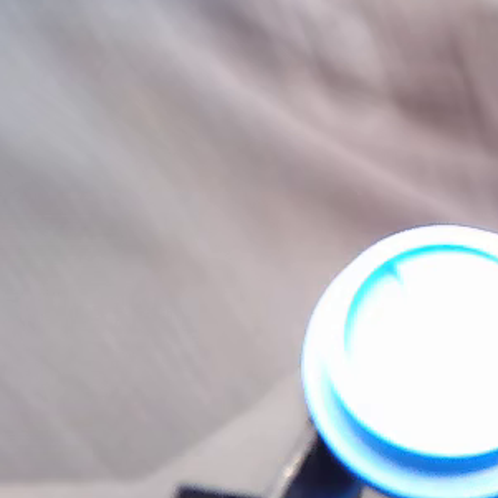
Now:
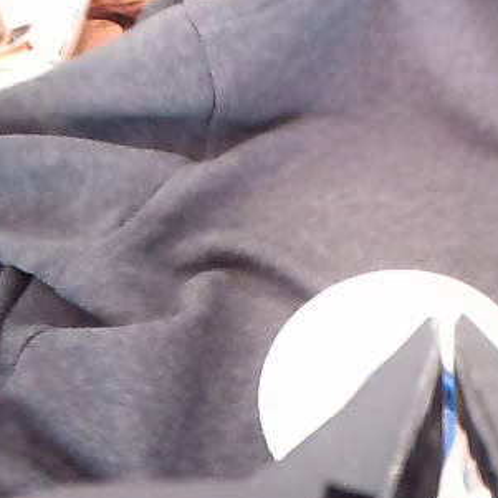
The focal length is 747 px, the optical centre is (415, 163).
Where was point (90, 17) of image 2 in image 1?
out of view
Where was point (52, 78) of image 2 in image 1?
out of view
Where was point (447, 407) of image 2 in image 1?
moved
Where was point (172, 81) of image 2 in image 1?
out of view
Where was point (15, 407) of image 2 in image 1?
out of view
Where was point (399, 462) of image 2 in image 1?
on the gripper
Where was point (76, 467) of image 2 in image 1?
out of view
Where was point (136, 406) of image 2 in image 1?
out of view
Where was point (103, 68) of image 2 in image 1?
out of view
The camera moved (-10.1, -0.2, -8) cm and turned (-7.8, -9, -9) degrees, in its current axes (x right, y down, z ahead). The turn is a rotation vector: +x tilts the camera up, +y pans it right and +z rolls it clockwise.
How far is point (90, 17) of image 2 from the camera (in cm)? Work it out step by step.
Same point in image 1: out of view, so can't triangulate
Estimated depth ≈ 51.7 cm
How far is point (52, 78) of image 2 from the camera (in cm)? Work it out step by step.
Same point in image 1: out of view, so can't triangulate
Estimated depth ≈ 39.8 cm
